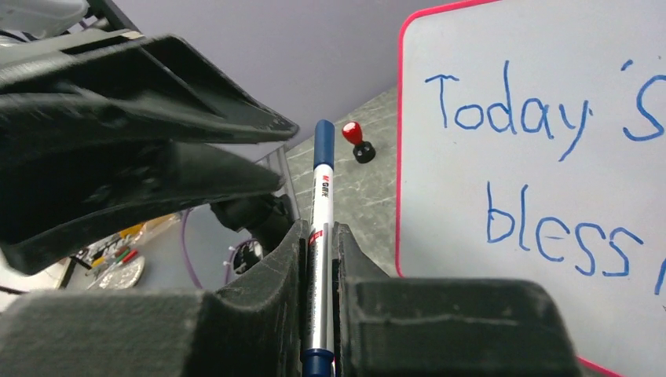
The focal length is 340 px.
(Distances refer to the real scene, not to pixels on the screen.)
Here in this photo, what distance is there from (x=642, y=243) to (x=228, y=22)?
27.57 inches

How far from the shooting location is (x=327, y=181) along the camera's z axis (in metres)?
0.17

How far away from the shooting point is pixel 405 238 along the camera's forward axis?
0.40 metres

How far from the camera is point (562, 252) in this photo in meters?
0.28

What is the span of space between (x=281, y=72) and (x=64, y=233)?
25.71 inches

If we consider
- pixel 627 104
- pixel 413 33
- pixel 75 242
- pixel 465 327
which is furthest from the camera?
pixel 413 33

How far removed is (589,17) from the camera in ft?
0.77

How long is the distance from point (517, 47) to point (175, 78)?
0.26 meters

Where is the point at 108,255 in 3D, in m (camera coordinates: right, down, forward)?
(-0.604, 0.180, 0.884)

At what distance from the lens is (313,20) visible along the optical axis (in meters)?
0.70

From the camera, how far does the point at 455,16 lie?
0.30 metres

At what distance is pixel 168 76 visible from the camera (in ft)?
0.51

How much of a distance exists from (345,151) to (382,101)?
16.2 centimetres

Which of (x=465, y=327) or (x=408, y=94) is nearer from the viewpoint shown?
(x=465, y=327)

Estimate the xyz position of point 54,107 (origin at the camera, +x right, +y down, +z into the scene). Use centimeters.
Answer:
(-9.6, -2.7, 11.3)

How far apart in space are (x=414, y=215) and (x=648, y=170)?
0.20 metres

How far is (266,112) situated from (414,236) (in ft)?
0.87

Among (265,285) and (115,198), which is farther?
(115,198)

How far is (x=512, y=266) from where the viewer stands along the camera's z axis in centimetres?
31.1

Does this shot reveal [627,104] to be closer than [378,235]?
Yes

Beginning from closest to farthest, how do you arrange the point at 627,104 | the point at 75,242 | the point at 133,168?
the point at 75,242
the point at 133,168
the point at 627,104

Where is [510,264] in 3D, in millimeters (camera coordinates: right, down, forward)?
(157, 71, 312)

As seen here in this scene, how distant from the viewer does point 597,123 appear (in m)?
0.24
